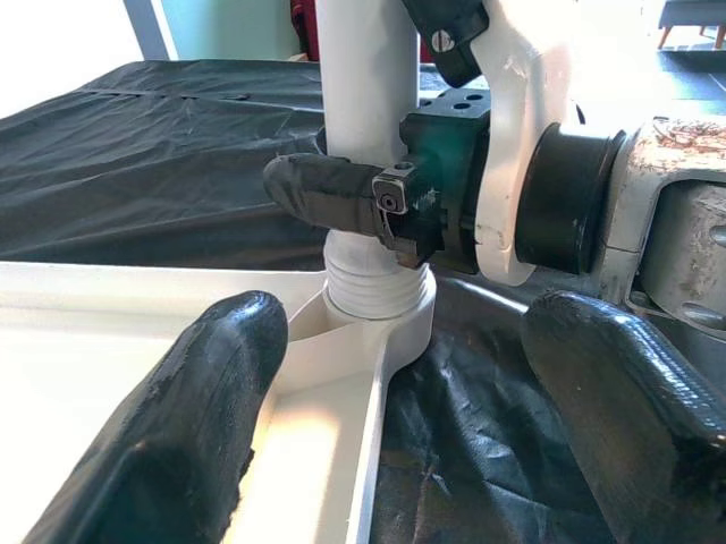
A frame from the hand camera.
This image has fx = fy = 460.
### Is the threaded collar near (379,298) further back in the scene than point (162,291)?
no

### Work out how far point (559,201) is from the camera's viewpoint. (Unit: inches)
About 4.9 in from the camera.

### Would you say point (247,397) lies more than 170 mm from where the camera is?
no

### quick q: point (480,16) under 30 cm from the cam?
yes

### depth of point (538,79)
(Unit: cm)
Approximately 11.9 cm.

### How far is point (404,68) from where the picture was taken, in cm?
15.5 cm or so.

